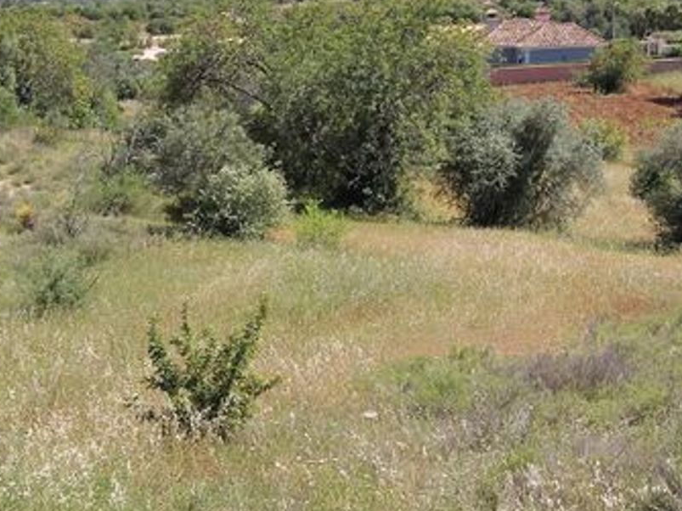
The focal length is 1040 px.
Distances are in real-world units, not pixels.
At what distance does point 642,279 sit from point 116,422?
33.2 ft

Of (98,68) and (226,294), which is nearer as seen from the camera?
(226,294)

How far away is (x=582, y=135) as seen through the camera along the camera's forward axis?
29966 millimetres

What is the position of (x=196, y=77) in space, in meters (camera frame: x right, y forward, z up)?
(-4.39, 31.19, 5.43)

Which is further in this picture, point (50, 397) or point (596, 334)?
point (596, 334)

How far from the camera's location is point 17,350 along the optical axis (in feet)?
32.8

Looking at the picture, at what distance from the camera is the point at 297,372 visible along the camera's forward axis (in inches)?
391

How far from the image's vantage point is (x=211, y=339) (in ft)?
25.5

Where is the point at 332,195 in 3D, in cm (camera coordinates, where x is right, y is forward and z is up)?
(-27, 2798, 161)

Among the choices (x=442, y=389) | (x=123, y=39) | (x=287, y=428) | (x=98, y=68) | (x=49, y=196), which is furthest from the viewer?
(x=123, y=39)

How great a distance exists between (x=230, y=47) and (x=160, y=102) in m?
2.96

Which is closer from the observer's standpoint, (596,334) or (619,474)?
(619,474)

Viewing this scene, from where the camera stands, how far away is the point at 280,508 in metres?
4.87

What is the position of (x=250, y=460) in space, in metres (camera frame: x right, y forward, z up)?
(-0.57, 6.47, -1.27)

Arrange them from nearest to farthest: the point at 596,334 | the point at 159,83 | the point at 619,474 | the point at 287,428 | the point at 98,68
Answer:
1. the point at 619,474
2. the point at 287,428
3. the point at 596,334
4. the point at 159,83
5. the point at 98,68

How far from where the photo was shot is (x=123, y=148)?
25592 millimetres

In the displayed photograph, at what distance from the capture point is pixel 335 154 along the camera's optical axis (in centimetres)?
2806

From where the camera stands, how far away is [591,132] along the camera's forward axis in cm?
3365

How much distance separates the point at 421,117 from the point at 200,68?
290 inches

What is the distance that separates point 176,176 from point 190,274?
726cm

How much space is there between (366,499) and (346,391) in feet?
13.6

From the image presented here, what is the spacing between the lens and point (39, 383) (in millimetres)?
8728

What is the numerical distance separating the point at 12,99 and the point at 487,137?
71.3 ft
